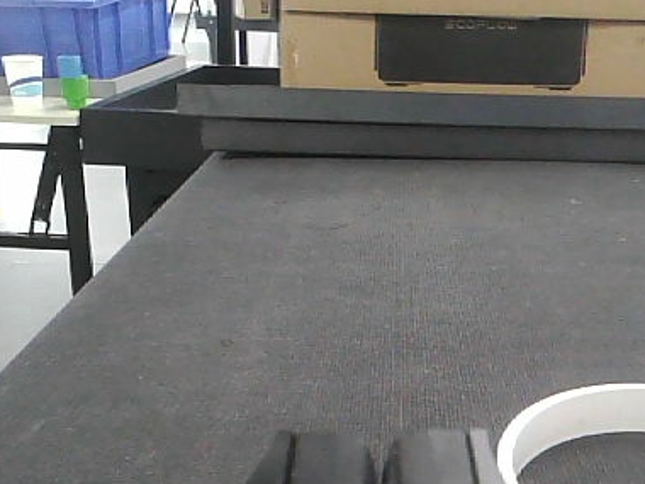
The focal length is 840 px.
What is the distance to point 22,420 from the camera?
0.442 metres

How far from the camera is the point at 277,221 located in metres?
0.755

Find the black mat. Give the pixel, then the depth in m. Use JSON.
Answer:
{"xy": [348, 269], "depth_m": 0.639}

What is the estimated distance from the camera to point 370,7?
0.944 meters

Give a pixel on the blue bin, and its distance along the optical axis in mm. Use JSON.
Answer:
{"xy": [51, 24], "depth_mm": 1501}

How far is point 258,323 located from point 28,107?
40.06 inches

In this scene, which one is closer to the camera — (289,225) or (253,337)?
(253,337)

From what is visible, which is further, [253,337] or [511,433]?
[253,337]

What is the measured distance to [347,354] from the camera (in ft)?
1.657

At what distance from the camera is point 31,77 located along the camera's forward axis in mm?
1451

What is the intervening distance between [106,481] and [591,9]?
30.30 inches

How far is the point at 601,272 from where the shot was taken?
630mm

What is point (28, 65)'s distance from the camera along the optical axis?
145.0 cm

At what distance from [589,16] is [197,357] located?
654mm

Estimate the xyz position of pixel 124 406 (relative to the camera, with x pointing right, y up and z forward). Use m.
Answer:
(-0.106, -0.088, 0.451)

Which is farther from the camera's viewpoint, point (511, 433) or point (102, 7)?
point (102, 7)

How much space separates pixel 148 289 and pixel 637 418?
34.8cm

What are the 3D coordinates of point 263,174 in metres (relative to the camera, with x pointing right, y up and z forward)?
(-0.064, 0.074, 0.913)

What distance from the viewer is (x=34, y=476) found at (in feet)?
1.294
